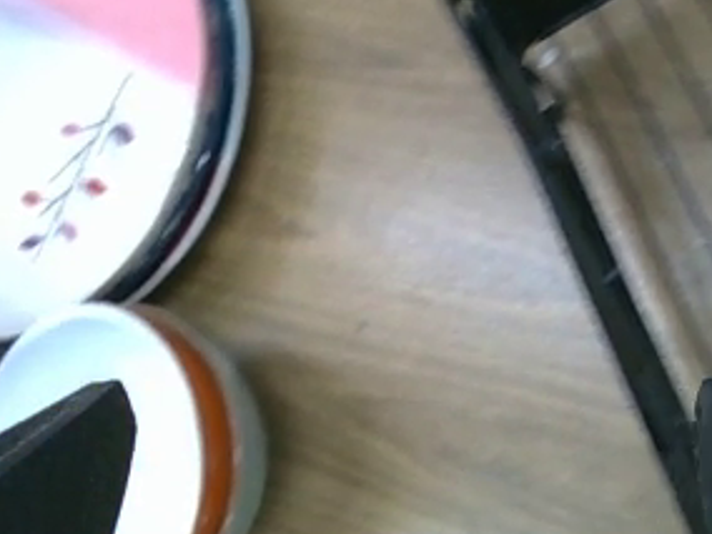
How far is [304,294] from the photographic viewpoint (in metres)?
0.422

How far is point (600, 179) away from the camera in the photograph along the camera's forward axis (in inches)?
14.12

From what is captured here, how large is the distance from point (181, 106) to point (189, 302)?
0.298ft

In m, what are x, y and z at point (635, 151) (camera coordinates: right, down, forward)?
(0.102, -0.042, 0.353)

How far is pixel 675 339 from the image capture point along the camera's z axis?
336 mm

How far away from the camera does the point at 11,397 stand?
1.304 ft

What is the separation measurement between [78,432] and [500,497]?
25.4cm

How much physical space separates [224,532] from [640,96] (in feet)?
0.715

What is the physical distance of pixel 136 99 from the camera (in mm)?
434

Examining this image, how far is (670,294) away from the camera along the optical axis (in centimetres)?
33.9

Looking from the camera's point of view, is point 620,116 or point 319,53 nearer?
point 620,116

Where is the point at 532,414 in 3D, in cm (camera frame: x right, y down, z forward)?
(6.6, 5.5, 36.0)

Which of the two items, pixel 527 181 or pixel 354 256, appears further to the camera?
pixel 354 256

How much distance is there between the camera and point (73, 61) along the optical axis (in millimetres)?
462

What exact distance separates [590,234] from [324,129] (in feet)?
0.550

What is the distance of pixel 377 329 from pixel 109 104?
158 mm

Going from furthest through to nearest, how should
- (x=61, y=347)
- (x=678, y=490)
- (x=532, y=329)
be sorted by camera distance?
(x=61, y=347) → (x=532, y=329) → (x=678, y=490)

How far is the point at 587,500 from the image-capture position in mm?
344

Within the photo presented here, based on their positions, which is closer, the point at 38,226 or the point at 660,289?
the point at 660,289

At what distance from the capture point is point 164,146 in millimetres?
420

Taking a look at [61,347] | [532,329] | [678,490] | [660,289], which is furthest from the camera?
[61,347]

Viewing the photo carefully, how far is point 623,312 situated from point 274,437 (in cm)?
19.2

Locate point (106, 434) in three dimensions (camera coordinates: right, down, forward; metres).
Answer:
(-0.035, 0.024, 0.143)
